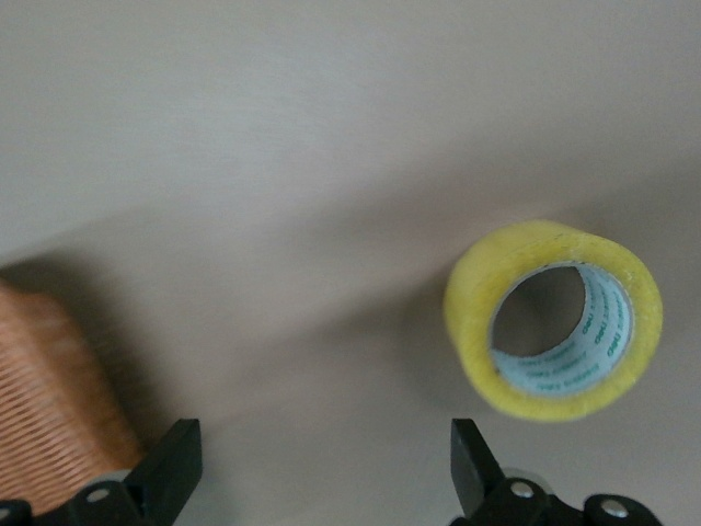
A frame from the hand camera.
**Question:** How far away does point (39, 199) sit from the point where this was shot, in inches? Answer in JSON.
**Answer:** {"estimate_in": 10.1}

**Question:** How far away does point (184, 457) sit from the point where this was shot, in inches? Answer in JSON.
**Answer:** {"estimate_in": 5.4}

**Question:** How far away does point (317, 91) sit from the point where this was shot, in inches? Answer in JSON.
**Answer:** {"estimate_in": 9.6}

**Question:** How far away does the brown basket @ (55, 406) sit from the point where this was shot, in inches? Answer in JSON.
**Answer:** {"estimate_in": 8.7}

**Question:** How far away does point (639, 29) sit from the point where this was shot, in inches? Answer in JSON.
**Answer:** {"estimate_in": 9.2}

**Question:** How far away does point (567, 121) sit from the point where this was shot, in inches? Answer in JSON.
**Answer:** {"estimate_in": 9.7}

